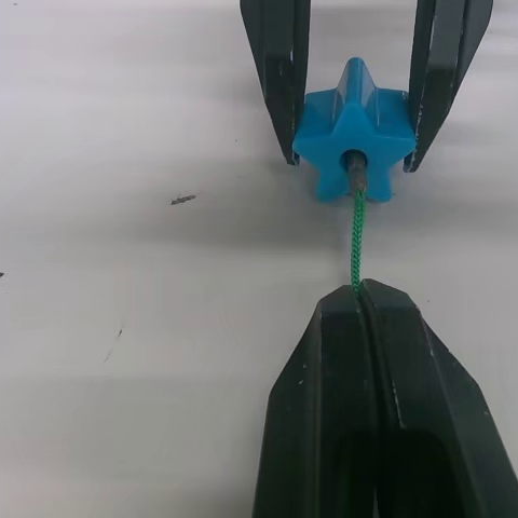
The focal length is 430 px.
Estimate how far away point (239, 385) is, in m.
0.090
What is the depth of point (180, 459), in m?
0.082
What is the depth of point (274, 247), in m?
0.115
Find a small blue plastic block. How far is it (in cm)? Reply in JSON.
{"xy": [362, 118], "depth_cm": 10.4}
